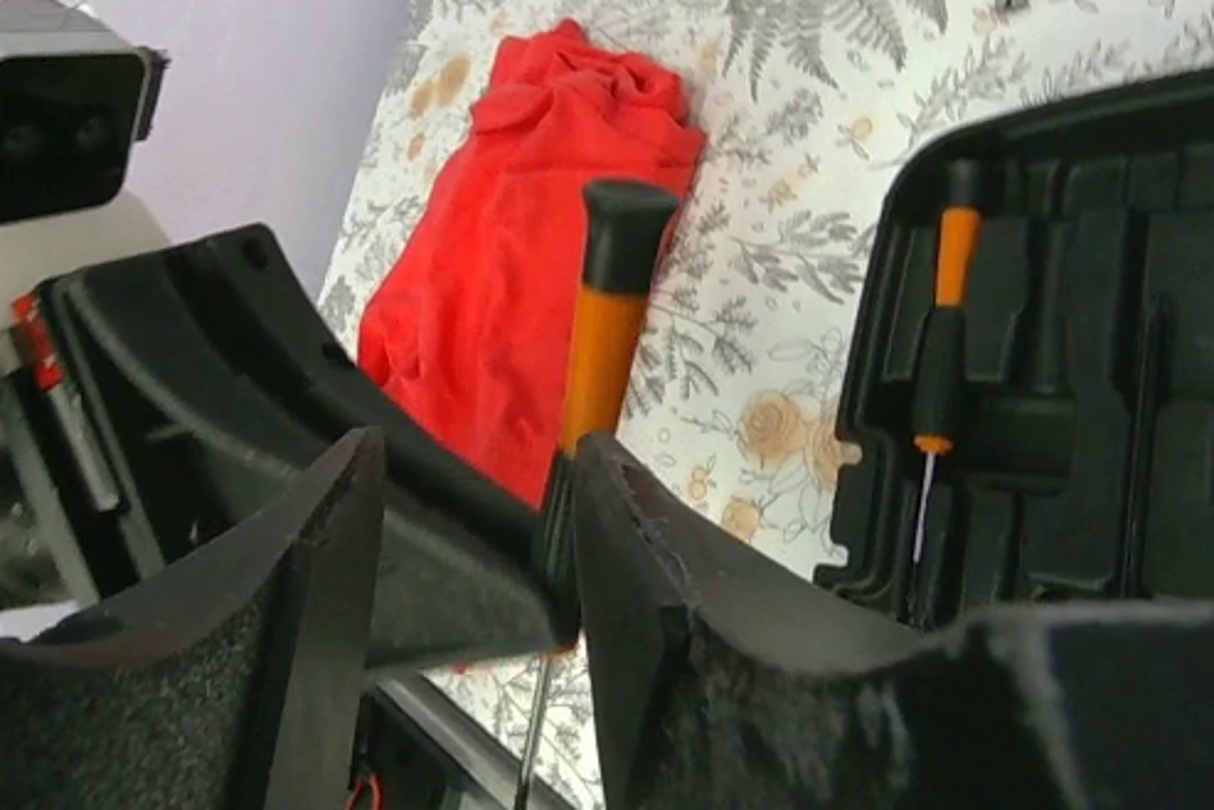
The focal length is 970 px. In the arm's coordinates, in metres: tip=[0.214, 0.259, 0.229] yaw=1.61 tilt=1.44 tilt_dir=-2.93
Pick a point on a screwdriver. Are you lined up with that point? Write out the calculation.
Screwdriver: pixel (609, 338)
Spot straight below the gripper: (1125, 617)
Offset right in the picture ≈ 0.015 m (measured in the arm's xy plane; from this camera angle, the point appears left of the landing spot)
Offset up in the picture ≈ 0.018 m
Picture right, in the arm's axes = (cos(yaw), sin(yaw)) = (cos(1.61), sin(1.61)) = (-0.039, 0.999)
Picture up, in the arm's axes = (-sin(yaw), cos(yaw)) = (-0.999, -0.039)
Move = offset right × picture right + offset up × picture up = 0.015 × (-0.039, 0.999) + 0.018 × (-0.999, -0.039) = (-0.019, 0.014) m
New position = tip + move = (0.214, 0.259) + (-0.019, 0.014) = (0.195, 0.273) m
Distance to move = √((-0.019)² + 0.014²) = 0.024 m
Lined up (within 0.02 m)? 0.024 ≥ 0.02, so no
